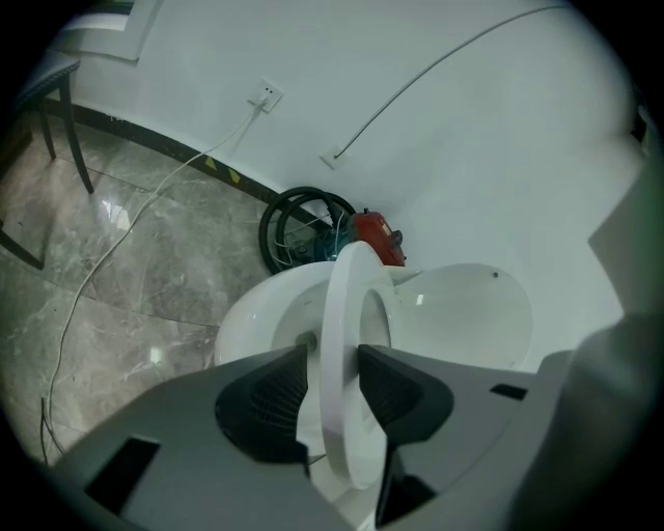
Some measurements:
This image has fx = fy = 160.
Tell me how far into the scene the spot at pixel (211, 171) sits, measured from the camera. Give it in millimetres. About 524 millimetres
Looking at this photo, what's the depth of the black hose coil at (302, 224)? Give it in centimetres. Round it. About 89 centimetres
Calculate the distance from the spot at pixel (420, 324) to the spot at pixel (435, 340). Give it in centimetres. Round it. About 7 centimetres
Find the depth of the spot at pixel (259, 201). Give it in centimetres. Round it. About 72 centimetres
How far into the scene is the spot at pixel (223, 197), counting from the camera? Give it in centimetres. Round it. About 58 centimetres
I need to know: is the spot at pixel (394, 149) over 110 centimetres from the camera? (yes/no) No
